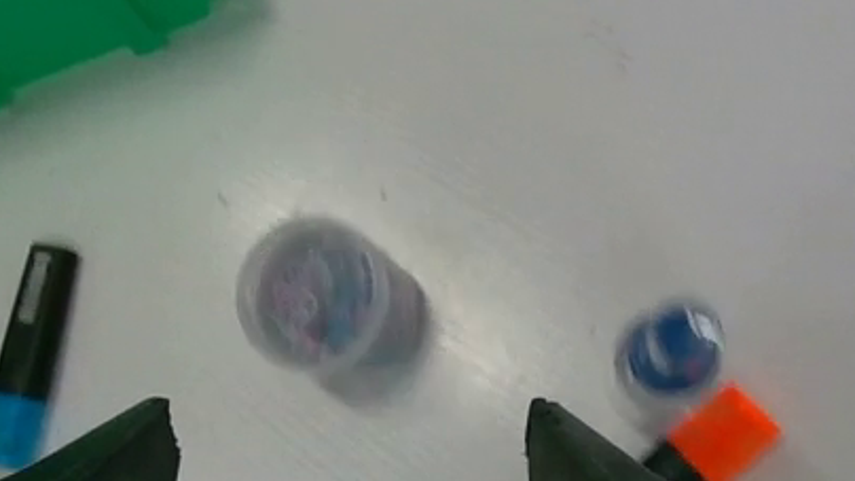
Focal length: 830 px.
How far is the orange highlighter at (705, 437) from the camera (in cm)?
28.7
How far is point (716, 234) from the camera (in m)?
0.33
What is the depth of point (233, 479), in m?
0.36
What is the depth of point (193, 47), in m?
0.40
